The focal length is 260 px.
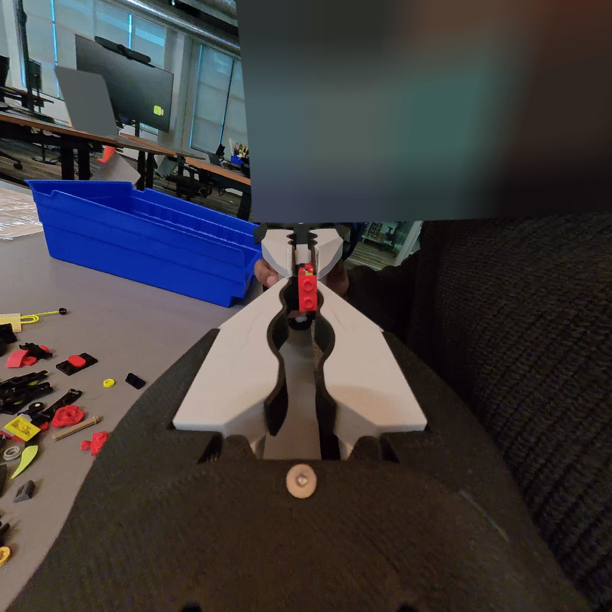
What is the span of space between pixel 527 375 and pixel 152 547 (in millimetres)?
175

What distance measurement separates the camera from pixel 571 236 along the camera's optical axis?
149 mm

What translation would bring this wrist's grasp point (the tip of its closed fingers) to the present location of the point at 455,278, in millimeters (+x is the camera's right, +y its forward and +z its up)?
(127, 66, 9)

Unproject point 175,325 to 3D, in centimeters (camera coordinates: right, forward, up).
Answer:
(-17.0, 33.3, -2.5)

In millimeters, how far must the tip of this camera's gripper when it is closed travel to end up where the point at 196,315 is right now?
267

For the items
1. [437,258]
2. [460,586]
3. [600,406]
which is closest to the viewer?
[460,586]

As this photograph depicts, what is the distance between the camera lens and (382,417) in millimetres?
66

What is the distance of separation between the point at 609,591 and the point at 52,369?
358 mm

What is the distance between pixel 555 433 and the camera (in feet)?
0.38

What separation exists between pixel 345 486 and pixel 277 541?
0.048ft

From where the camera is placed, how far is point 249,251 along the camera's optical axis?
547 mm

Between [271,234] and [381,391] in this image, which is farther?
[271,234]

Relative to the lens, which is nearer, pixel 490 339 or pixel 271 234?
pixel 490 339

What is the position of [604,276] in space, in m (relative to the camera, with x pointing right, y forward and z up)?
(0.150, 0.129, 0.015)

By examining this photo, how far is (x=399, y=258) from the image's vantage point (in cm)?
430.4

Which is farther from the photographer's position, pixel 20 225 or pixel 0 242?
pixel 20 225

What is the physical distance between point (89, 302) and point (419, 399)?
390 millimetres

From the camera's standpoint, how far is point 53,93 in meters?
4.77

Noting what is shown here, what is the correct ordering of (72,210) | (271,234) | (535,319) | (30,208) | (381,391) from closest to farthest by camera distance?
(381,391), (535,319), (271,234), (72,210), (30,208)

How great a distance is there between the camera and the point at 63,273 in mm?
352

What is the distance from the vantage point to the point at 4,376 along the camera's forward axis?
0.21 metres

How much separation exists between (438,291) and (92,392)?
0.32 meters

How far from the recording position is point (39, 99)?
2929 millimetres

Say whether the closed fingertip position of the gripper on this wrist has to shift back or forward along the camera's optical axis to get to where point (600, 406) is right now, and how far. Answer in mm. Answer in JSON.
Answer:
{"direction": "back", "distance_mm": 45}

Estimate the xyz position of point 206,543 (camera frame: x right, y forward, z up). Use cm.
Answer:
(-1.6, 4.2, -3.9)

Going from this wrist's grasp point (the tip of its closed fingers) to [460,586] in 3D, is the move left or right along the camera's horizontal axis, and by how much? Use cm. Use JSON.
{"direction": "right", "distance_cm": 2.3}

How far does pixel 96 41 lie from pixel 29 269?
21.205 feet
